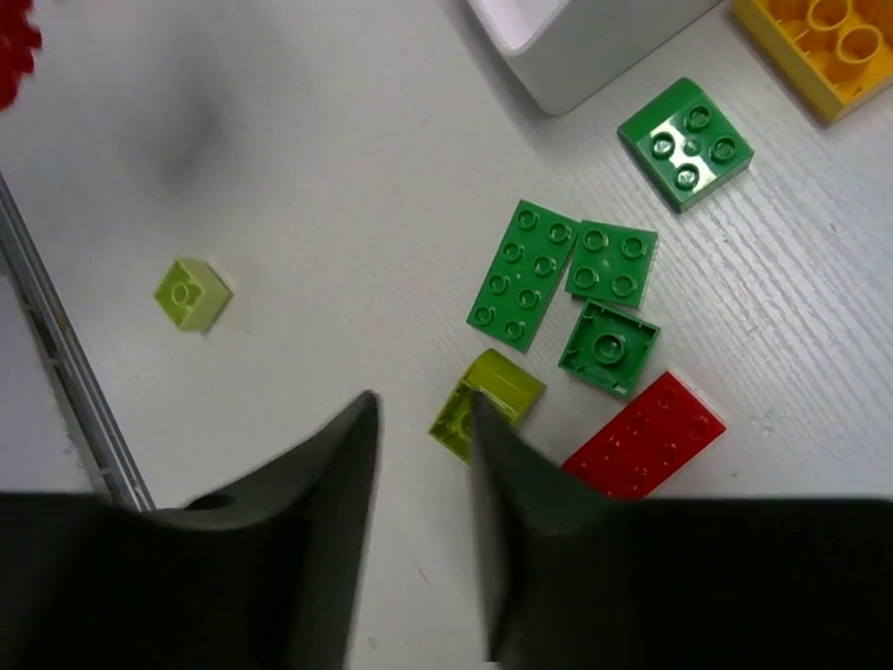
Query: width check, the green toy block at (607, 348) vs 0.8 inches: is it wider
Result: yes
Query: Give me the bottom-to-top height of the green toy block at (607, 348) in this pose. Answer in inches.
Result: approx. 0.9 inches
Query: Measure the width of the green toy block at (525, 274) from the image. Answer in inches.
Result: approx. 1.3 inches
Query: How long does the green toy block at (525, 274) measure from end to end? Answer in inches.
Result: approx. 2.5 inches
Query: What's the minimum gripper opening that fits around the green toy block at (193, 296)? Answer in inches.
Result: approx. 1.5 inches
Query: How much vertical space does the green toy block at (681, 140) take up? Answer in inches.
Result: approx. 0.9 inches
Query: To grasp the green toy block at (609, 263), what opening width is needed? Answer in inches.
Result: approx. 1.2 inches
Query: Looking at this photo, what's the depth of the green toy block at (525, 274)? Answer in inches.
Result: approx. 9.9 inches
